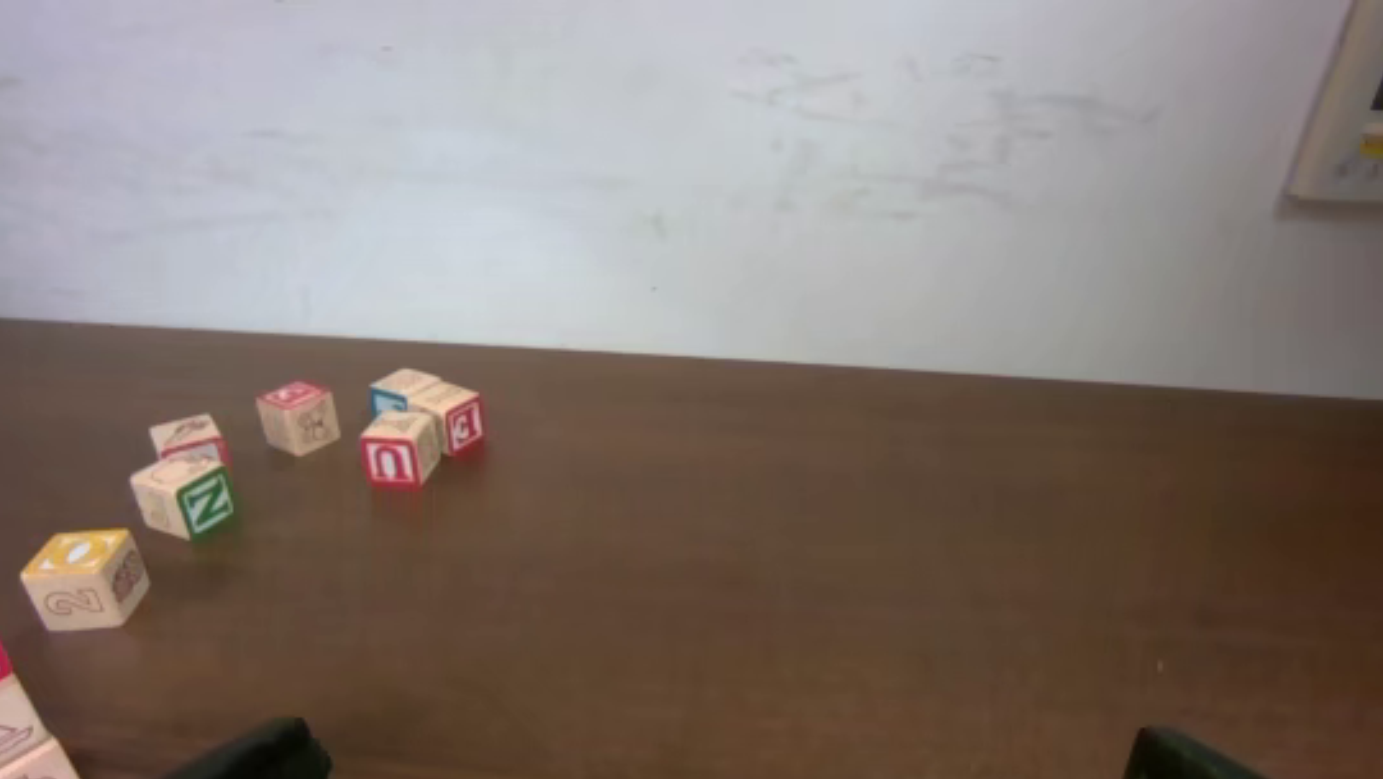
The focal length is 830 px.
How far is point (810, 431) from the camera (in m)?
0.533
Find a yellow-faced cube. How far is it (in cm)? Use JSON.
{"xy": [85, 577], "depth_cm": 33.9}
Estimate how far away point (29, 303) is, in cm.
64.4
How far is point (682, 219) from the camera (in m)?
0.581
